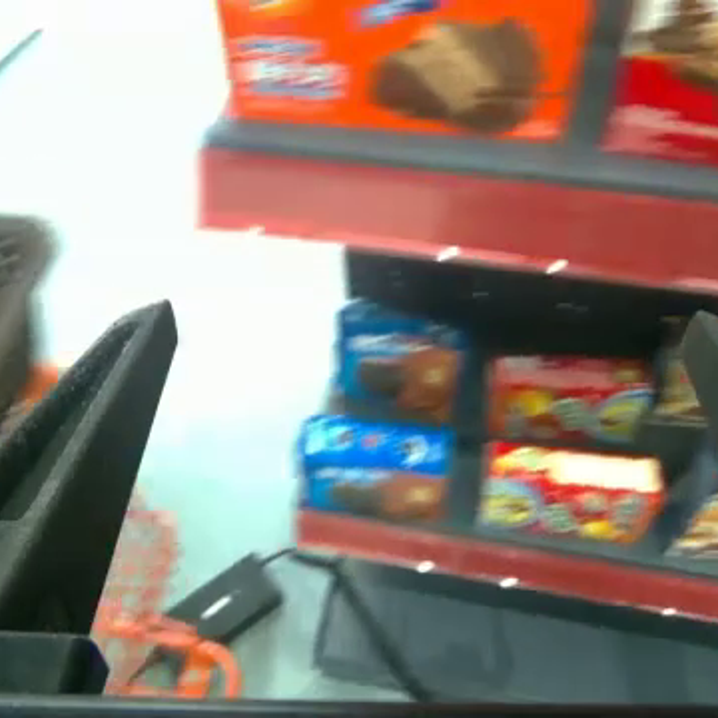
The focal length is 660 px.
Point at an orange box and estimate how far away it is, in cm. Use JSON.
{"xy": [413, 66], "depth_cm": 31.0}
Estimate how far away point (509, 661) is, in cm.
90.6
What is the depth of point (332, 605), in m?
0.970
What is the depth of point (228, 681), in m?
0.947
